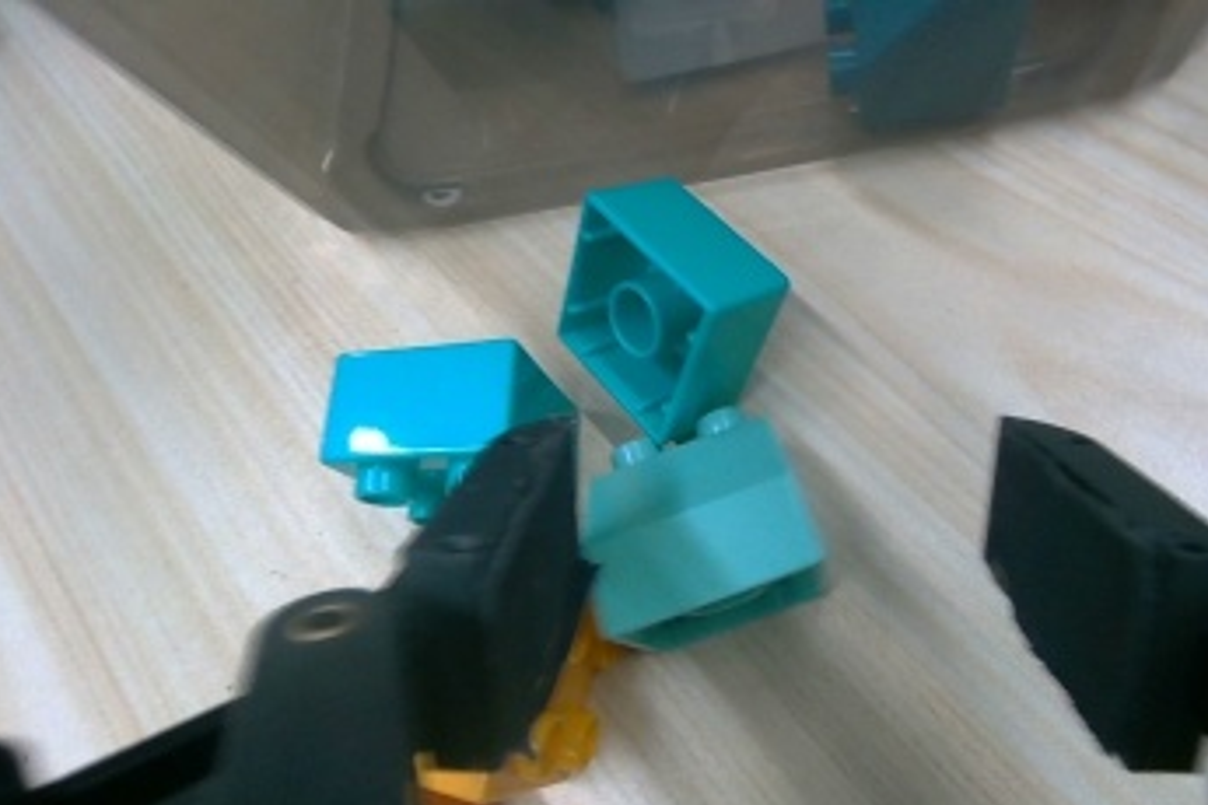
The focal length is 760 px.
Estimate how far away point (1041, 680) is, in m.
0.120
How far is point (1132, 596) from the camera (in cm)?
6.8
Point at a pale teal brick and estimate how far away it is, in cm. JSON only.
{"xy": [709, 533], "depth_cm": 10.4}
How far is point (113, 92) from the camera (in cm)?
20.8
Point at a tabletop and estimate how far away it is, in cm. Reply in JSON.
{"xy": [1206, 264], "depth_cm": 14.0}
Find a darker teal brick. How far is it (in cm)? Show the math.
Location: (670, 306)
Edges: (581, 222), (744, 385)
Apparent size = √((744 - 581)² + (385 - 222)²) = 231 px
Physical size ≈ 3.9 cm
Depth = focal length · physical size / apparent size = 760 · 3.9 / 231 = 12.8 cm
